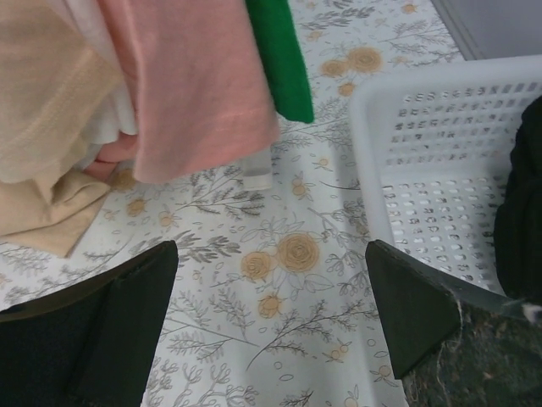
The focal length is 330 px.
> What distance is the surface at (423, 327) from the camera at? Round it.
4 inches
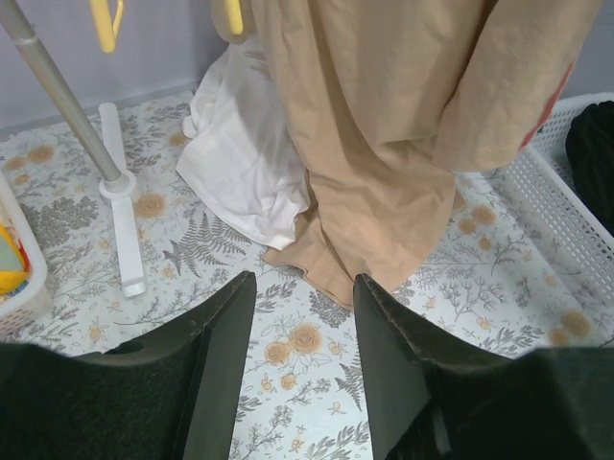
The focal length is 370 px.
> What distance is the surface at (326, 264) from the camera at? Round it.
22 inches
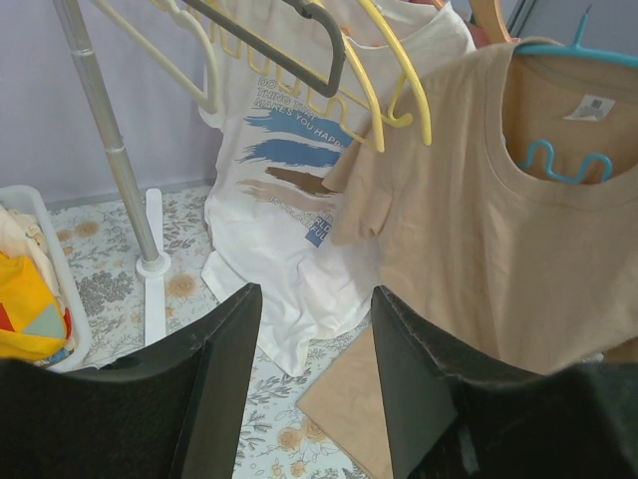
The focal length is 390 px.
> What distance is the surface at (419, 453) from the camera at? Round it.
3 inches
